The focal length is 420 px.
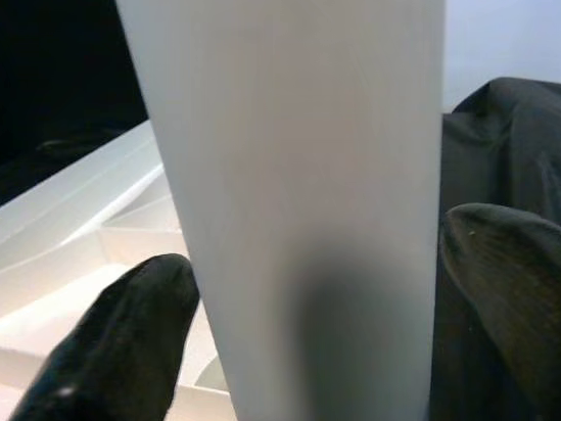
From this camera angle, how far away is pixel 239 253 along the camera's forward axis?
0.224ft

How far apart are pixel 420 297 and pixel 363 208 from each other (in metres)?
0.03

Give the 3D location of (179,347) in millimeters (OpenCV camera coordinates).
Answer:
(-20, 27, 83)

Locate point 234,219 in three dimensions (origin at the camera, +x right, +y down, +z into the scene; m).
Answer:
(-0.007, 0.001, 0.065)

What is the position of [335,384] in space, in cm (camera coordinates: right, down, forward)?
(1.0, 3.2, 7.8)

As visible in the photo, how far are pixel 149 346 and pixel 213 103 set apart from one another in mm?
43

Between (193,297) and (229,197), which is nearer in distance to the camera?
(229,197)

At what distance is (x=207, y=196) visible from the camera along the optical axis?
0.07 meters

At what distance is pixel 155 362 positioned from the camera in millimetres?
74

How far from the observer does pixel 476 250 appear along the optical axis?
0.280ft

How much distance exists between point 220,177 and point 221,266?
1.8 cm

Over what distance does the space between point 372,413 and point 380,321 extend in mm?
23

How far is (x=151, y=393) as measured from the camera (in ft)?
0.23

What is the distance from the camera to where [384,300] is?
7.0cm

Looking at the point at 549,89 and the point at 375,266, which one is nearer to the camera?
the point at 375,266

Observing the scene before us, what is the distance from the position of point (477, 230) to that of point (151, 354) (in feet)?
0.22

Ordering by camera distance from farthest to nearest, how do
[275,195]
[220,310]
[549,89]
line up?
[549,89] > [220,310] > [275,195]

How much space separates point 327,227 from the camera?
0.212ft

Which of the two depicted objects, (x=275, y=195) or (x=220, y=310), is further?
(x=220, y=310)

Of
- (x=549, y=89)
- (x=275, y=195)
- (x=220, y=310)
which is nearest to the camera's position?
(x=275, y=195)

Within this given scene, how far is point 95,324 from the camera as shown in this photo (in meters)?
0.07

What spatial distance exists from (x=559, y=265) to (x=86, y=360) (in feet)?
0.25

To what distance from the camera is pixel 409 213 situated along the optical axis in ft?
0.21
